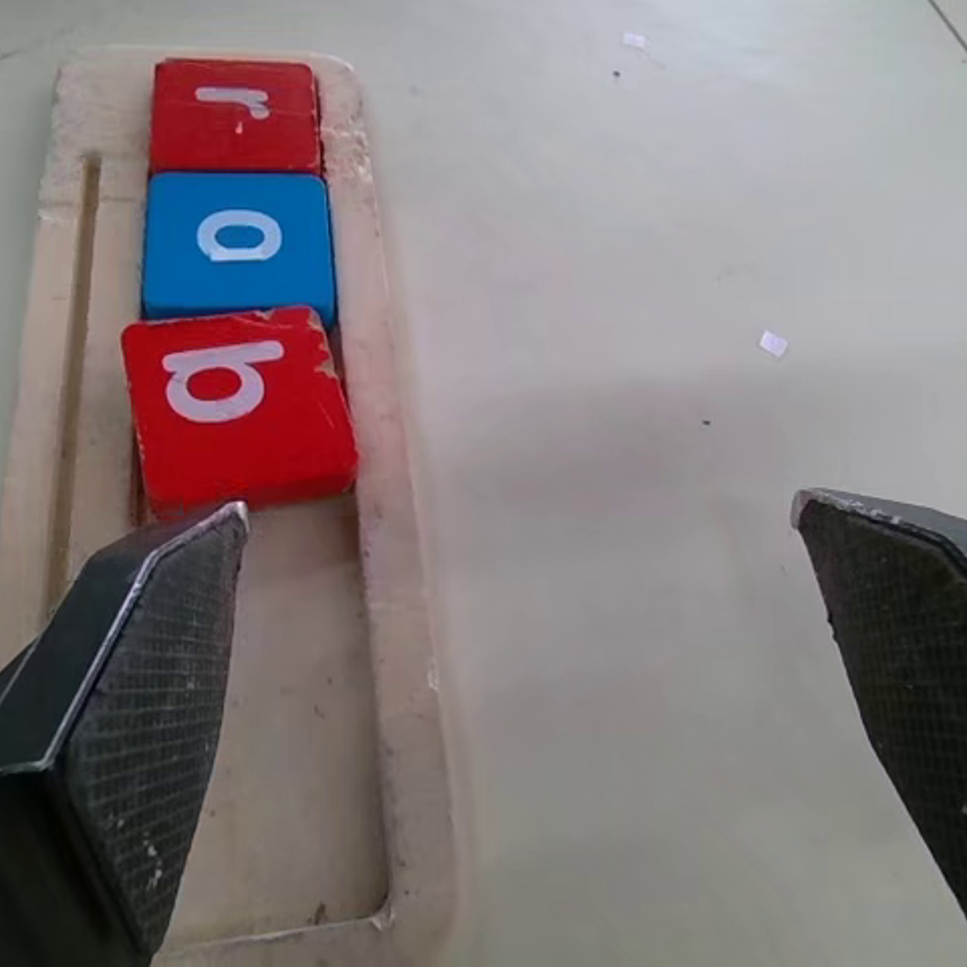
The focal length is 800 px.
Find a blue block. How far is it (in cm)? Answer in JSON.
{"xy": [236, 242], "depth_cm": 13.8}
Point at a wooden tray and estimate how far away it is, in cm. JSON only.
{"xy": [323, 857], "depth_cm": 9.9}
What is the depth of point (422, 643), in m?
0.111
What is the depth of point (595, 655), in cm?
11.8
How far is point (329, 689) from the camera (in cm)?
10.9
